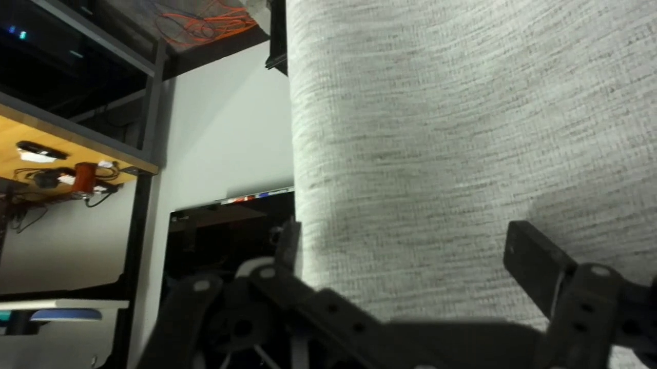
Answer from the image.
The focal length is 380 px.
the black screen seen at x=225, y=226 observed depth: 1.79 metres.
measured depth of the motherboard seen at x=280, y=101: Not in view.
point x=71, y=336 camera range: 1.86 metres.
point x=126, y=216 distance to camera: 2.03 metres.
